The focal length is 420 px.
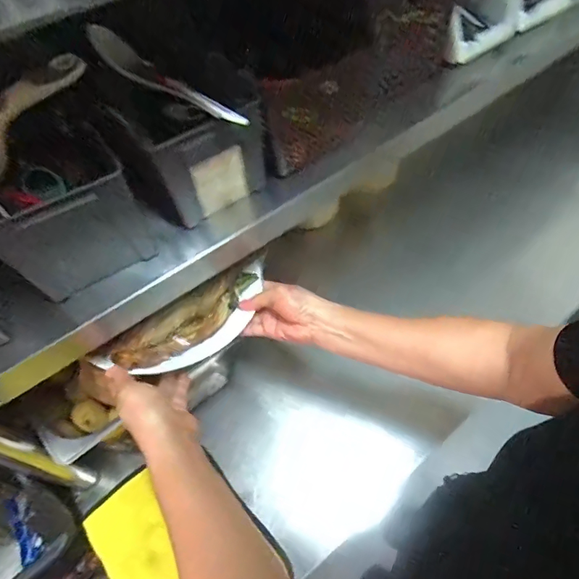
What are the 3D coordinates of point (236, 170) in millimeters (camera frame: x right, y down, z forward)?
(-53, -129, 495)

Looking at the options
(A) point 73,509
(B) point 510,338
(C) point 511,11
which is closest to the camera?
(B) point 510,338

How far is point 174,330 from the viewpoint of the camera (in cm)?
54.0

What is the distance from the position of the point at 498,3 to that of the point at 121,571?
1.01 metres

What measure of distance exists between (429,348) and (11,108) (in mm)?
485

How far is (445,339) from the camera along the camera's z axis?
43.6cm

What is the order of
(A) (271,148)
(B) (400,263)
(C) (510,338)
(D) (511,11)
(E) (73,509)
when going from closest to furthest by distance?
1. (C) (510,338)
2. (A) (271,148)
3. (E) (73,509)
4. (D) (511,11)
5. (B) (400,263)

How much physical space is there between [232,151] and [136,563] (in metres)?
0.54

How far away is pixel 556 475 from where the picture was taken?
61.8cm

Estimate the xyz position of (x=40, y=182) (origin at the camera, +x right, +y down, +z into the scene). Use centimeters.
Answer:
(-24.0, -10.1, 46.5)

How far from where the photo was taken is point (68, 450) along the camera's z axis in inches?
20.80

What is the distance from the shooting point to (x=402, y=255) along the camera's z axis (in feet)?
4.99

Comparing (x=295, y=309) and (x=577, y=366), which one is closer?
(x=295, y=309)

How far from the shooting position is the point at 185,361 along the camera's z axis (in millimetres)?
514

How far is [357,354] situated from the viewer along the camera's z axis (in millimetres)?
487

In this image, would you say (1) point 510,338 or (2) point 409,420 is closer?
(1) point 510,338

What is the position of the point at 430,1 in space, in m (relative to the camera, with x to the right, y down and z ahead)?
(0.193, -0.377, 0.571)

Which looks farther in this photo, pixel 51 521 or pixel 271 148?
pixel 51 521

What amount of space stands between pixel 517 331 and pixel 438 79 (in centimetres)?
49.6

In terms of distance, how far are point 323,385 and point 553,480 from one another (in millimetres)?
414

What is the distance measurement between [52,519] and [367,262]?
118.7 cm

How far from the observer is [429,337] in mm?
444

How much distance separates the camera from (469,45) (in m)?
0.64
